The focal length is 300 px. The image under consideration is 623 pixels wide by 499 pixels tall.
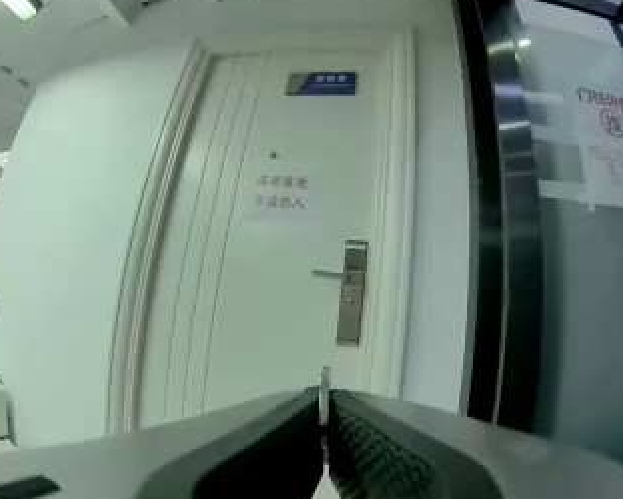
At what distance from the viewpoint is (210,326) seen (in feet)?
3.33

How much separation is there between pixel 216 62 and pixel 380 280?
4.320 ft

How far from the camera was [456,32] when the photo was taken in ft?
3.79

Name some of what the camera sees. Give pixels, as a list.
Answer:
- thin silvery key (324, 384)

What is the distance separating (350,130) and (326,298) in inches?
25.53

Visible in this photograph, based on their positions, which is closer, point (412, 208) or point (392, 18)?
point (412, 208)

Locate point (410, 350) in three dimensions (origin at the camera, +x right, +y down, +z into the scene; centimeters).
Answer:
(29.9, 30.8, 86.4)

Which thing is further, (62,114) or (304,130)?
(62,114)

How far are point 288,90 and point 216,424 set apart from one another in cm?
136.6

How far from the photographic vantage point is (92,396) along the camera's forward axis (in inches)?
38.81

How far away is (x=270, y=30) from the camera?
131.6cm

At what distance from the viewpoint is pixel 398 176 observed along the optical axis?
996mm

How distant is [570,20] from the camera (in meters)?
0.88

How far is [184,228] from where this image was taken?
112.9 centimetres

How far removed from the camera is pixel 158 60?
1389mm

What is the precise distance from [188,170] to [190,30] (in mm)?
938

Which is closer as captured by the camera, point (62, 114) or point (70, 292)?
point (70, 292)

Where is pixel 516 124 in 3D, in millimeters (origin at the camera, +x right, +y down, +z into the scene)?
(633, -391, 786)
